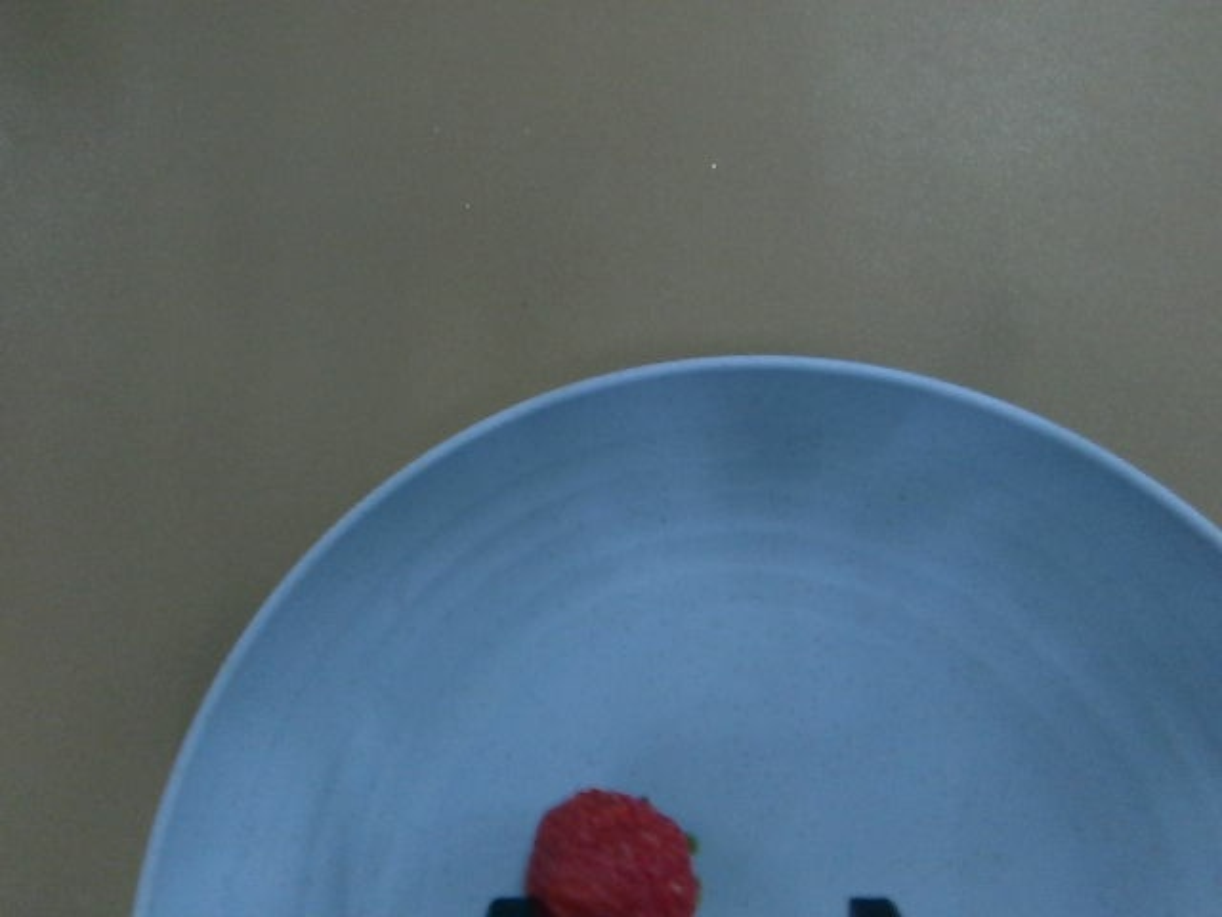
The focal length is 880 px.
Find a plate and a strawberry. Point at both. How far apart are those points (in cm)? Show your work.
Plate: pixel (766, 574), depth: about 18.3 cm
Strawberry: pixel (613, 858), depth: about 15.4 cm
Offset across the image: about 5.6 cm
Depth offset = 18.3 - 15.4 = 2.9 cm
Total distance = sqrt(offset across the image^2 + depth offset^2) = sqrt(5.6^2 + 2.9^2) = 6.3 cm
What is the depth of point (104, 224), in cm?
22.7
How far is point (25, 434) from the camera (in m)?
0.217
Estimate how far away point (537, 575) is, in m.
0.184
